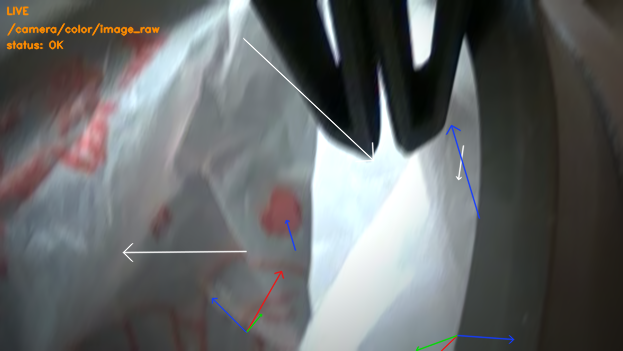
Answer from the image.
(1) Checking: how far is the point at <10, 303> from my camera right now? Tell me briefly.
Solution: Looks like 23.1 centimetres.
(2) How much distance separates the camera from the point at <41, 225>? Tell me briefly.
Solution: About 22.7 centimetres.
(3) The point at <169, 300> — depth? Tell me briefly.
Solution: Close to 24.4 centimetres.
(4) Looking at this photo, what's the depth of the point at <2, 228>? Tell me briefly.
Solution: That's 22.8 centimetres.
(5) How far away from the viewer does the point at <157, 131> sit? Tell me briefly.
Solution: The point at <157, 131> sits about 21.9 centimetres away.
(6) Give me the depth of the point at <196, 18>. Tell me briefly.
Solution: Depth: 21.3 centimetres.
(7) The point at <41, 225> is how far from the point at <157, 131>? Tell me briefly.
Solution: I get 4.2 centimetres.
